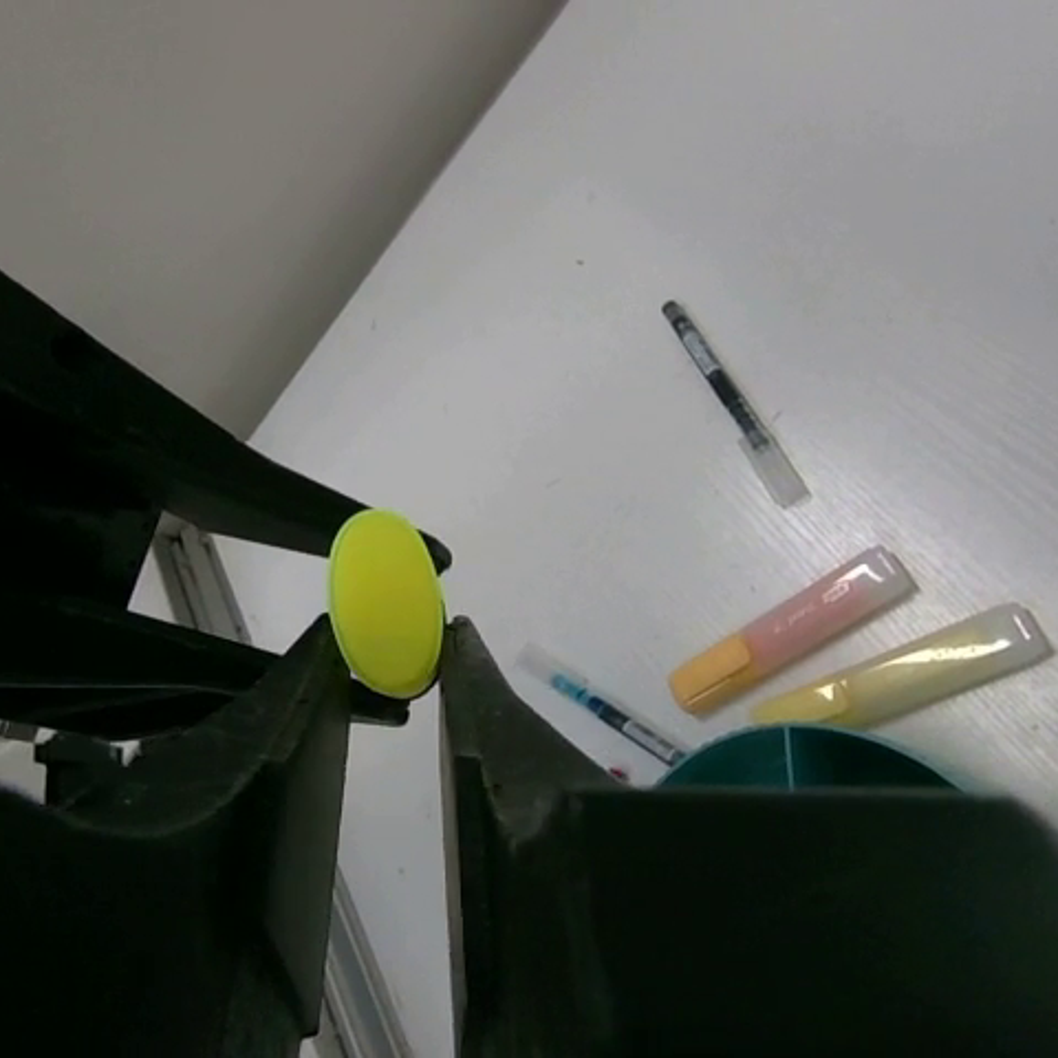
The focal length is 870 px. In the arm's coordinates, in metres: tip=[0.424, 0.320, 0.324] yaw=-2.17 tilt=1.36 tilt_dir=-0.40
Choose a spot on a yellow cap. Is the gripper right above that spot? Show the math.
Yellow cap: at (386, 600)
Spot straight below the gripper: (903, 790)
Offset right in the image ≈ 0.011 m (measured parallel to the ground, though from here the point appears left of the landing spot)
Offset up in the image ≈ 0.000 m
Image right, in the arm's axes = (cos(yaw), sin(yaw)) = (cos(-2.17), sin(-2.17)) = (-0.564, -0.826)
Image up, in the arm's axes = (-sin(yaw), cos(yaw)) = (0.826, -0.564)
Move = offset right × image right + offset up × image up = 0.011 × (-0.564, -0.826) + 0.000 × (0.826, -0.564) = (-0.006, -0.009) m
New position = tip + move = (0.424, 0.320) + (-0.006, -0.009) = (0.418, 0.311) m
Distance to move = √((-0.006)² + (-0.009)²) = 0.011 m
Lined up (within 0.02 m)? 0.011 < 0.02, so yes
